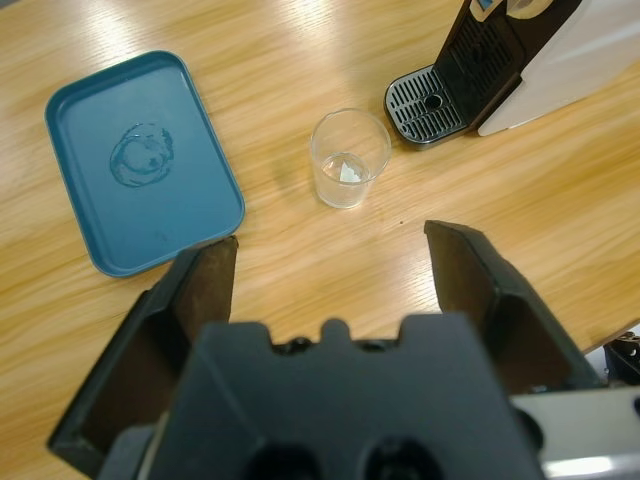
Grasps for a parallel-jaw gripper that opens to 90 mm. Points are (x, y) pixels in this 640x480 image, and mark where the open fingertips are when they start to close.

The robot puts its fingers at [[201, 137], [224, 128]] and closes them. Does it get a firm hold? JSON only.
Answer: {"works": true}

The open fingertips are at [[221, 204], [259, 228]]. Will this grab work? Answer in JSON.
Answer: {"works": true}

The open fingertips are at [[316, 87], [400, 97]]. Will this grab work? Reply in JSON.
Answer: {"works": false, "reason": "misses"}

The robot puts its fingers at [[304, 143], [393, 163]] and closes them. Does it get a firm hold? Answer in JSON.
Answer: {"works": true}

